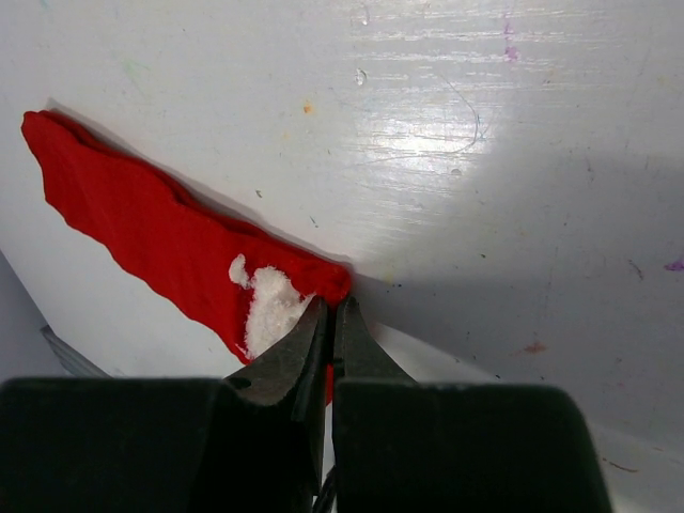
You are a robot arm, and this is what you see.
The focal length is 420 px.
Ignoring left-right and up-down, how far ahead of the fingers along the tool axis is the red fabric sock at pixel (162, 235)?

4.8 cm from the fingertips.

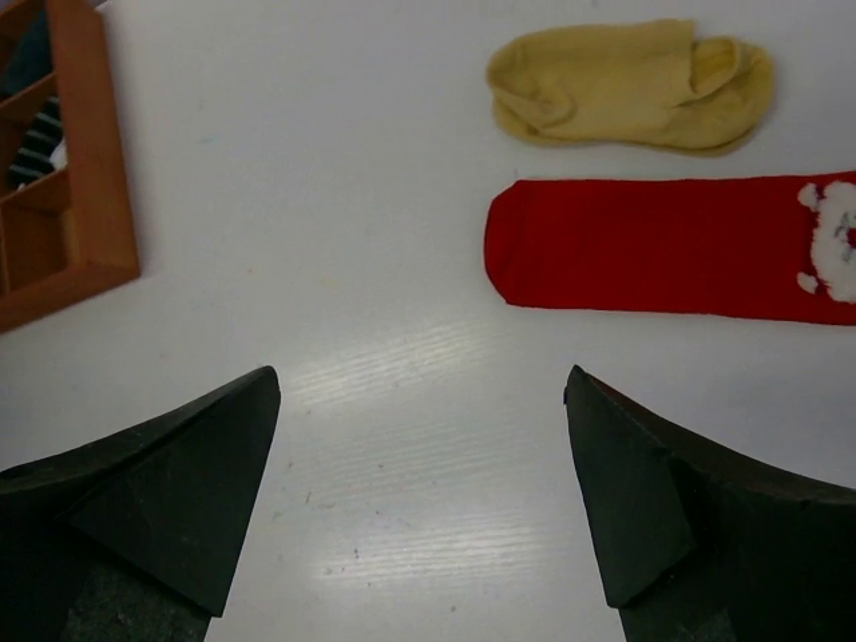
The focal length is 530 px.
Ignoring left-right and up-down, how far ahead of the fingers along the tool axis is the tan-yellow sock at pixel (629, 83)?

22.7 cm from the fingertips.

